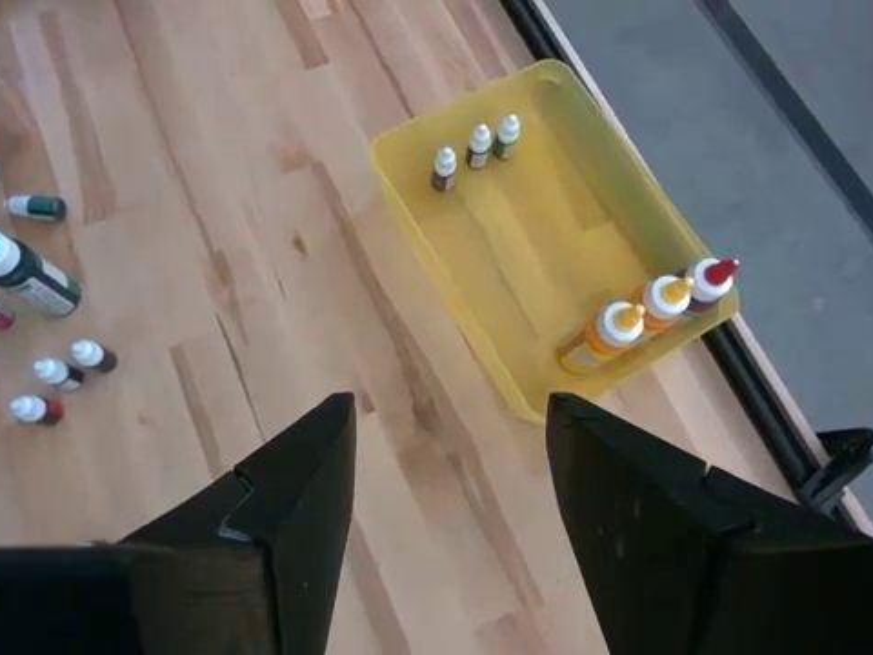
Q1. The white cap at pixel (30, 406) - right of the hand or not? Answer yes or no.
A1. no

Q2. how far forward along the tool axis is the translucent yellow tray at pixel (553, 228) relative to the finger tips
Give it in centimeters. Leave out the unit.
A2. 42

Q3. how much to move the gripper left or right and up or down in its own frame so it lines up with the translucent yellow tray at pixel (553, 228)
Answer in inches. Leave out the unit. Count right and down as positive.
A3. (+5, +2)

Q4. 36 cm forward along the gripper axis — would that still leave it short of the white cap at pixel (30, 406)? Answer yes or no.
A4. no

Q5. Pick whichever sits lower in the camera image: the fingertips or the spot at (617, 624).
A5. the spot at (617, 624)

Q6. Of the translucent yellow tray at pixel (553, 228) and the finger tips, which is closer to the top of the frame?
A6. the translucent yellow tray at pixel (553, 228)

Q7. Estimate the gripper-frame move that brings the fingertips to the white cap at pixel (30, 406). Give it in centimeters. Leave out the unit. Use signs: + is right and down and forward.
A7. (-28, +14, +27)

